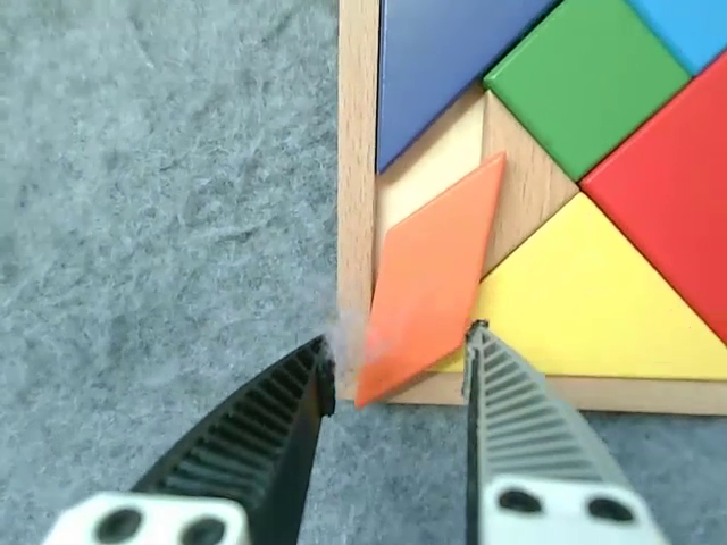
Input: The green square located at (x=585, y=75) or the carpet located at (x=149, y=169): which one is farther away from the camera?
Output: The carpet
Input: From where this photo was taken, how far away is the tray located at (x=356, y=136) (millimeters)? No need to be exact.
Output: 134mm
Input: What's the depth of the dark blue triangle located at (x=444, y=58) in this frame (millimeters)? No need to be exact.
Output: 129mm
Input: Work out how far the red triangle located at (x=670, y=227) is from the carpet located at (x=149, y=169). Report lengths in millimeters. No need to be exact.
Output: 141mm
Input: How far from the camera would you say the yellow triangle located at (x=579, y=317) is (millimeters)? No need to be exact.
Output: 136mm
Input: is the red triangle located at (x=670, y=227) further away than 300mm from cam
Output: No
